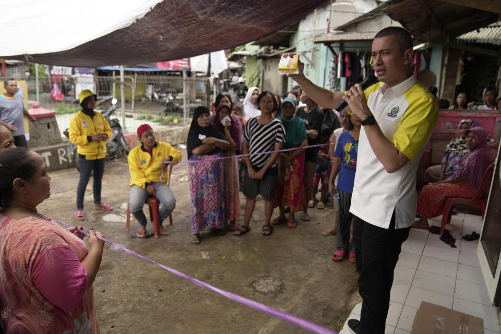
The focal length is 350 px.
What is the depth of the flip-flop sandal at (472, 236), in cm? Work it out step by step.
Opposite edges: (462, 238), (479, 234)
True span ~ 23.7 cm
Apparent span = sqrt((479 - 462)**2 + (238 - 234)**2) = 17 px
Depth = focal length * true span / apparent span = 350 * 23.7 / 17 = 487.9 cm
